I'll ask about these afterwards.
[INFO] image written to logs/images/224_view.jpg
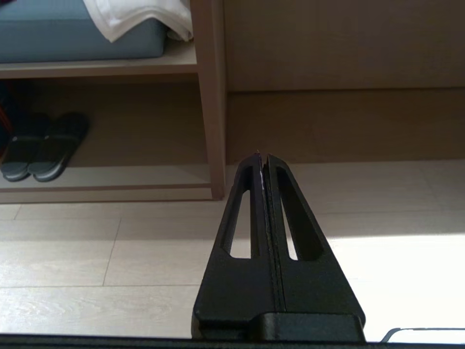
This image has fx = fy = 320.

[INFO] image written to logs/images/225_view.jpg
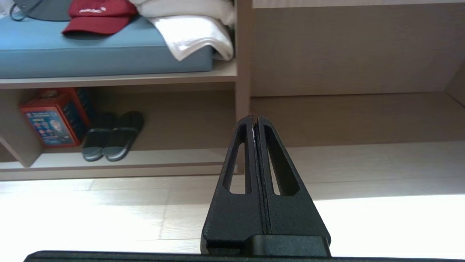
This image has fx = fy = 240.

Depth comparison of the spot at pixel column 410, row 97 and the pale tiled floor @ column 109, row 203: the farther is the spot at pixel column 410, row 97.
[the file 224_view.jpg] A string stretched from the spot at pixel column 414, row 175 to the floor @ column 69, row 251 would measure 39.7 inches.
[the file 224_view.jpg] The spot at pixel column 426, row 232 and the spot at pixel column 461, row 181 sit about 9.5 inches from each other.
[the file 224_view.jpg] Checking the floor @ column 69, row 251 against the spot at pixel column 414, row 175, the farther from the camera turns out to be the spot at pixel column 414, row 175.
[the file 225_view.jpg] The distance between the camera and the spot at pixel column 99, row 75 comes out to 26.1 inches.
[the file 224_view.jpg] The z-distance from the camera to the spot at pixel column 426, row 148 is 40.2 inches.
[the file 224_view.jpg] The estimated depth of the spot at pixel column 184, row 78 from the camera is 45.0 inches.
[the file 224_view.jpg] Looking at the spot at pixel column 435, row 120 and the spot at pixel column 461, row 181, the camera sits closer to the spot at pixel column 461, row 181.
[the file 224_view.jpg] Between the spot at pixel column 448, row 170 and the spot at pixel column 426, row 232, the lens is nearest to the spot at pixel column 426, row 232.
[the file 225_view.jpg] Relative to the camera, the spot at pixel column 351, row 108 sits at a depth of 47.9 inches.
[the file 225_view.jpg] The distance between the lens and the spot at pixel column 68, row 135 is 36.0 inches.
